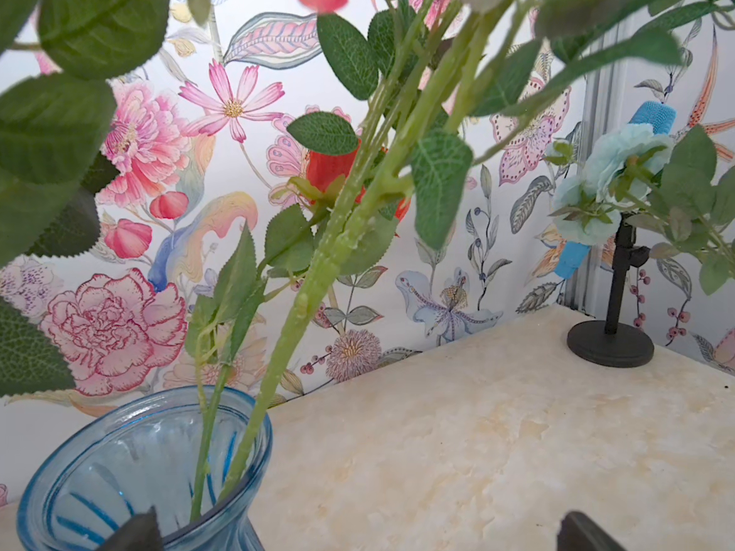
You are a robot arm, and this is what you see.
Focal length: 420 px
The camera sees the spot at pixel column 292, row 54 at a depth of 0.481 m.
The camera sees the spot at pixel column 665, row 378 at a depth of 0.554 m.
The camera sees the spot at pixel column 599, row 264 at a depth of 0.775 m.
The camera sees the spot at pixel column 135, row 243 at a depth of 0.448 m.
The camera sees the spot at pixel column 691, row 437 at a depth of 0.459 m.
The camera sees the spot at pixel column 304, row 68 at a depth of 0.490 m.
